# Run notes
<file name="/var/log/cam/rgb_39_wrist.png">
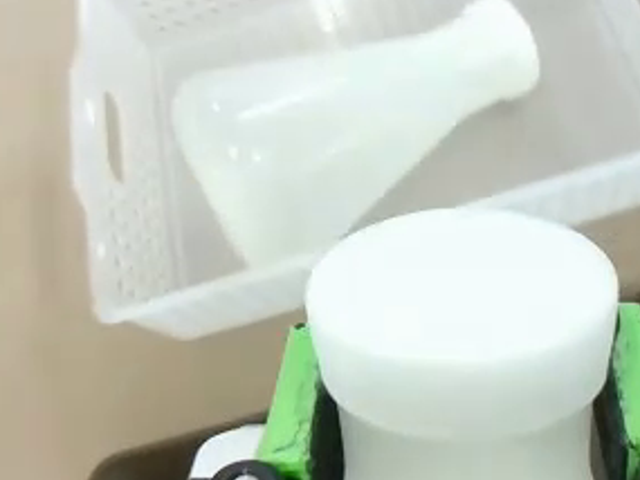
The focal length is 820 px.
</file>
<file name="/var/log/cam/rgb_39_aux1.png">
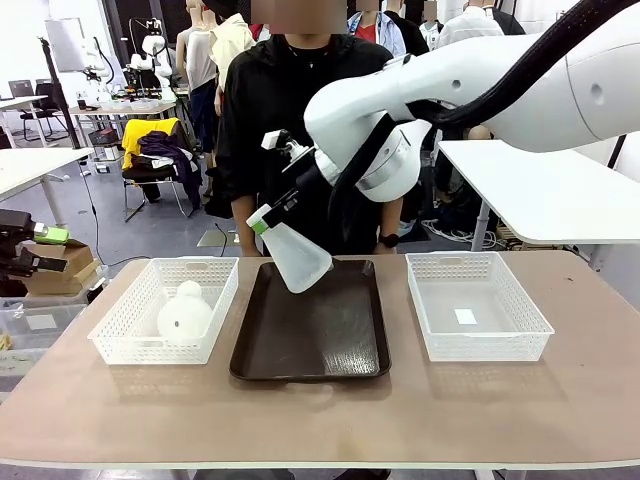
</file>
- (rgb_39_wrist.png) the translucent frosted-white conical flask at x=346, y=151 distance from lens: 42.9 centimetres
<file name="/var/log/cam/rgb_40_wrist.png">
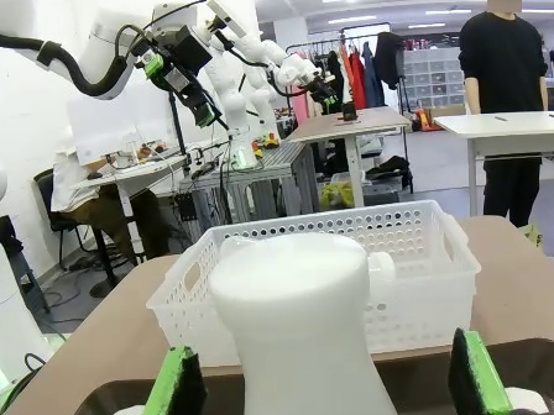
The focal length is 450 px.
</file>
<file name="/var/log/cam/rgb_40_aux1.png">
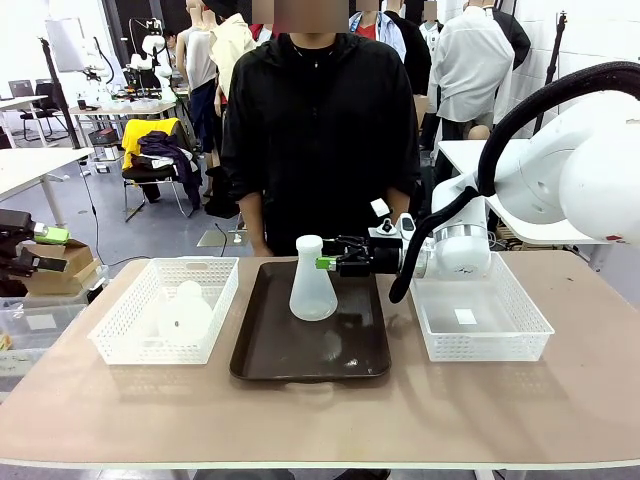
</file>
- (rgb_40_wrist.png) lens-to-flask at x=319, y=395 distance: 11.5 centimetres
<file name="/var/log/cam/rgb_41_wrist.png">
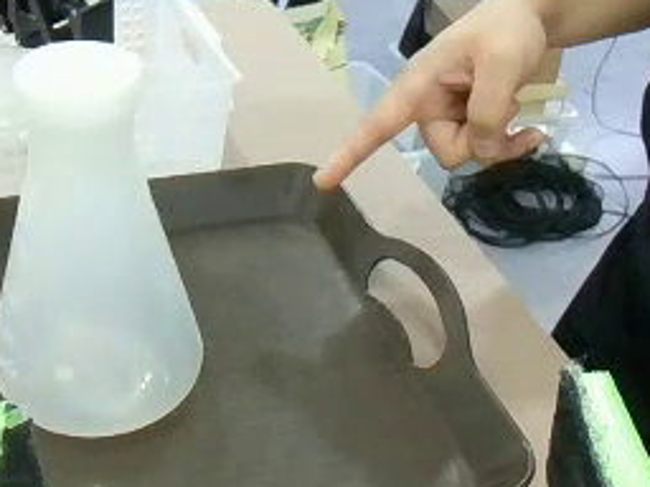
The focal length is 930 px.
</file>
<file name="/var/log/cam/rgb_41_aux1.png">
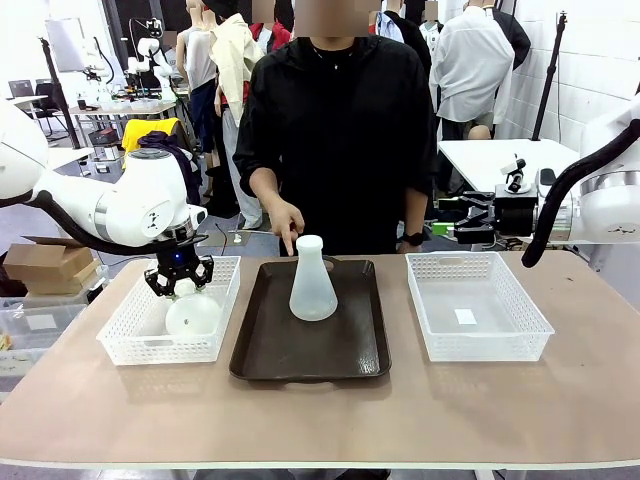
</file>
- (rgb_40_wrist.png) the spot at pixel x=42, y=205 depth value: 334.6 centimetres
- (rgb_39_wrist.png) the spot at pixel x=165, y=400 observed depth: 44.6 centimetres
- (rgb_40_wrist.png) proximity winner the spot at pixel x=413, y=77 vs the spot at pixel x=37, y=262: The spot at pixel x=37, y=262
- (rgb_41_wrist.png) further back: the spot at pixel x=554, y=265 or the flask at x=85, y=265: The spot at pixel x=554, y=265
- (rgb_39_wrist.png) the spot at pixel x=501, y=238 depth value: 13.7 centimetres
